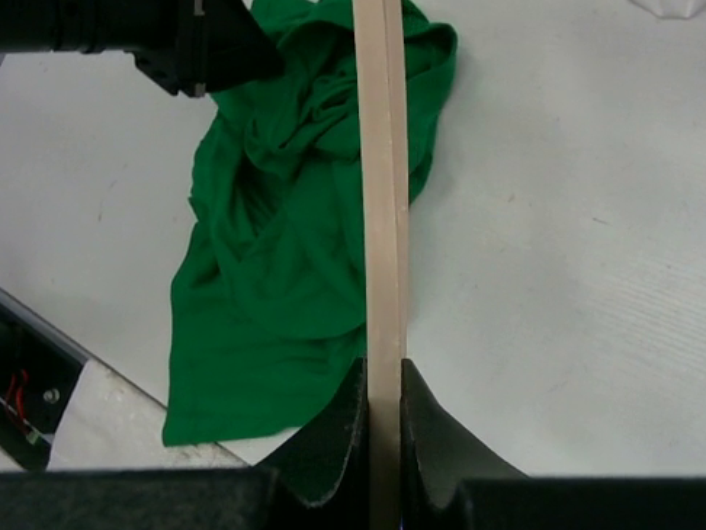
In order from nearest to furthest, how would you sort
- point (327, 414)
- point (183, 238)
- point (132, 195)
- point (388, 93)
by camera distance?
point (327, 414)
point (388, 93)
point (183, 238)
point (132, 195)

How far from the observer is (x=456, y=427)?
0.311ft

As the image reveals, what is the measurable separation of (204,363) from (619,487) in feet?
1.547

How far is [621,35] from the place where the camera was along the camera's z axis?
0.397m

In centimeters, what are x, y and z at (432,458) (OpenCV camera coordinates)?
(1.2, 2.8, 8.2)

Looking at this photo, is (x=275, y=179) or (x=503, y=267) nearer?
(x=503, y=267)

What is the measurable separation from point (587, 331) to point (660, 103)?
163 millimetres

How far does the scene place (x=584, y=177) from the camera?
1.269 ft

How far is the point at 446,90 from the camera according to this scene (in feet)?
1.379

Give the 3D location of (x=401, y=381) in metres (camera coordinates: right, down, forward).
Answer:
(0.010, 0.025, 0.121)

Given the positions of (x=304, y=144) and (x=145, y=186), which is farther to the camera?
(x=145, y=186)

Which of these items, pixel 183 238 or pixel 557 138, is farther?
pixel 183 238

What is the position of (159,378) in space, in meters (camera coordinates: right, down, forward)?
(-0.168, 0.099, 0.504)

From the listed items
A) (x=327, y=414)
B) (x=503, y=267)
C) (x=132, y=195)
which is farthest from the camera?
(x=132, y=195)

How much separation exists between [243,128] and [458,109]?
166mm

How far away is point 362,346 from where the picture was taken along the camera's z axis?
0.405m

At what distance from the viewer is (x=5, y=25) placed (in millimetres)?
277

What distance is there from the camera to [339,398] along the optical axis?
0.112 meters

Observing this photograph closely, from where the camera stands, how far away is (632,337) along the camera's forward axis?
352 millimetres

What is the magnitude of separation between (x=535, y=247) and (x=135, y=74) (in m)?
0.447

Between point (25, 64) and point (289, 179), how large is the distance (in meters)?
0.446

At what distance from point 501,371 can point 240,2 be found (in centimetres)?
28.7

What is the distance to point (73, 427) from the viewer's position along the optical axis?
1.720ft
